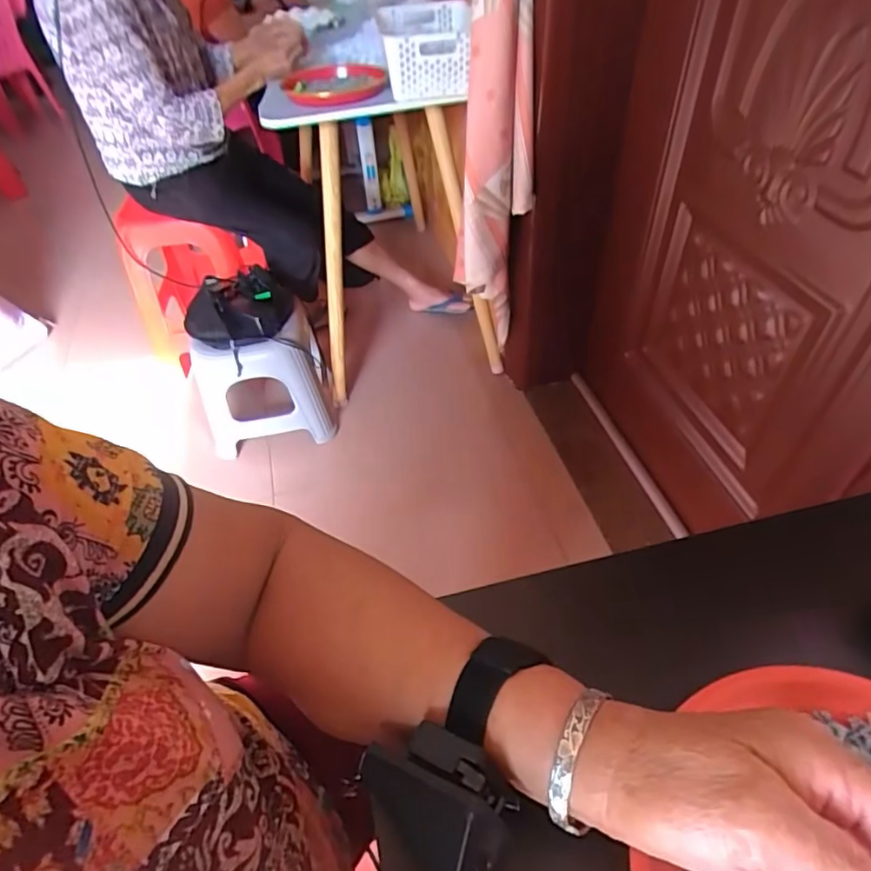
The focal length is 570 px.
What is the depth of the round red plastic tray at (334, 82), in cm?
116.9
